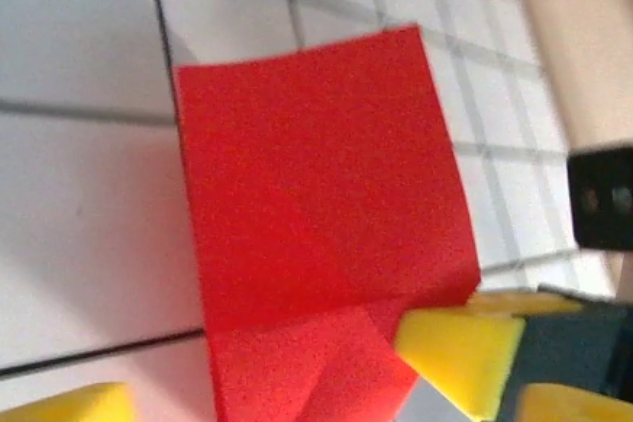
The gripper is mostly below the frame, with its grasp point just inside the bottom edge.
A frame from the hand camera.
1. Estimate depth: the red paper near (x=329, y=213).
Estimated at 20.0 cm.
2. For alignment with the red paper, what lateral step should the arm take?
It's 0.3 cm to the right.
